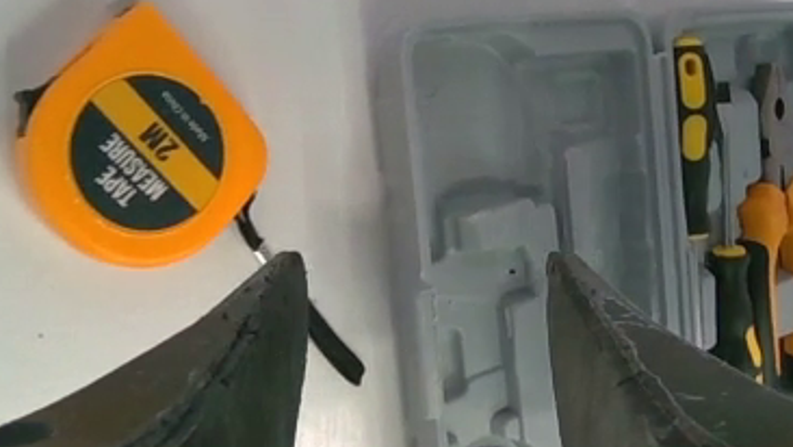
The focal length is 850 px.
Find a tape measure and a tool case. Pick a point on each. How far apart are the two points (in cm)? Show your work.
Tape measure: pixel (139, 157), depth ≈ 21.8 cm
Tool case: pixel (529, 144), depth ≈ 32.1 cm
Gap in the image plane ≈ 11.2 cm
Depth gap = 32.1 - 21.8 = 10.3 cm
Distance = sqrt(gap in the image plane^2 + depth gap^2) = sqrt(11.2^2 + 10.3^2) = 15.2 cm
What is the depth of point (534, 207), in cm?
30.8
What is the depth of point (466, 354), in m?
0.30
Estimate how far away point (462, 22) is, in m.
0.28
